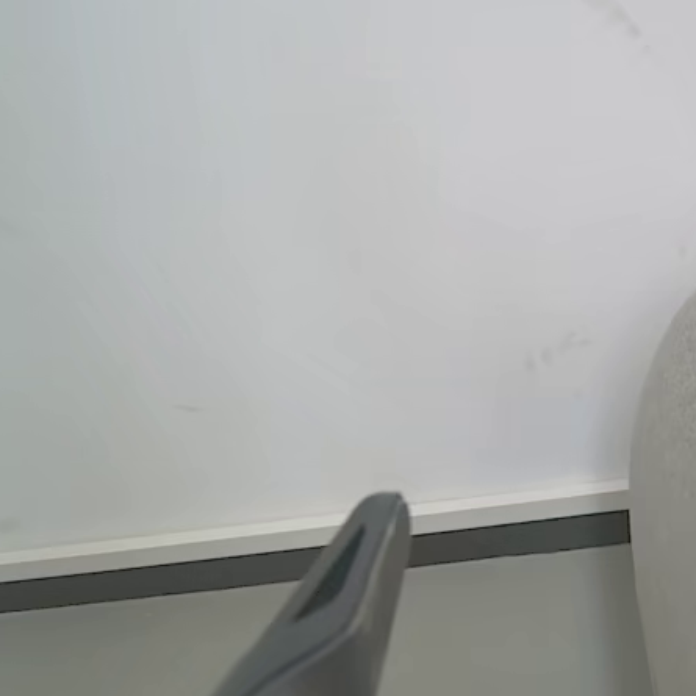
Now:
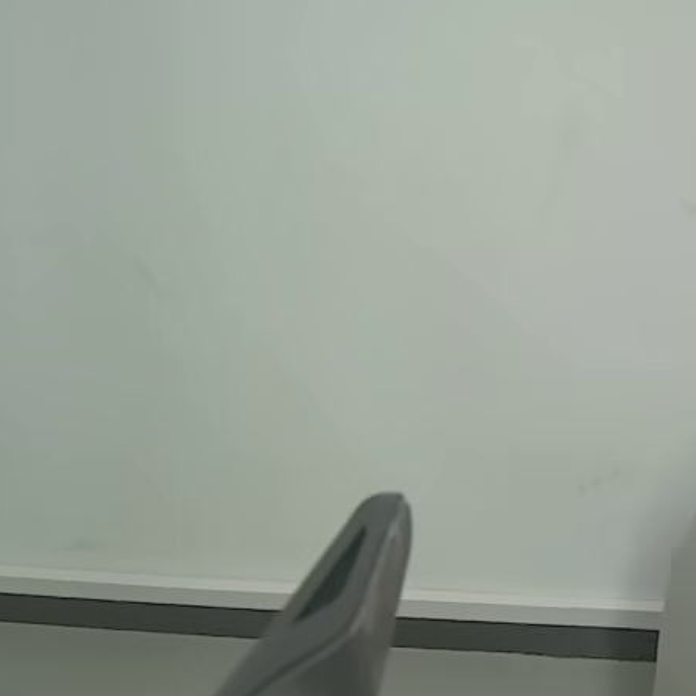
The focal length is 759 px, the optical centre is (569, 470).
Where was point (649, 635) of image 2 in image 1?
[621, 516]
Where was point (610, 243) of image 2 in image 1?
[503, 56]
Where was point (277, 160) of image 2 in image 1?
[75, 20]
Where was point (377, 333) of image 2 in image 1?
[252, 221]
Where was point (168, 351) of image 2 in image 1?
[17, 286]
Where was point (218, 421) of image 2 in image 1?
[98, 359]
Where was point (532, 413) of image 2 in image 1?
[454, 287]
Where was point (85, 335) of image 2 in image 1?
out of view
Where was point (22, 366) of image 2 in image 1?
out of view
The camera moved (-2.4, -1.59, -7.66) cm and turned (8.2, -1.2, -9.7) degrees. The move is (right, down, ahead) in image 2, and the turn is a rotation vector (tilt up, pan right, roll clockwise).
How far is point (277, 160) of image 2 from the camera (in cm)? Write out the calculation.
In image 1: (75, 20)
Lens distortion: too large to triangulate
Depth by eye ≈ 54.4 cm
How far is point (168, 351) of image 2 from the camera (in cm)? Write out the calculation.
In image 1: (17, 286)
Lens distortion: too large to triangulate
Depth by eye ≈ 62.2 cm
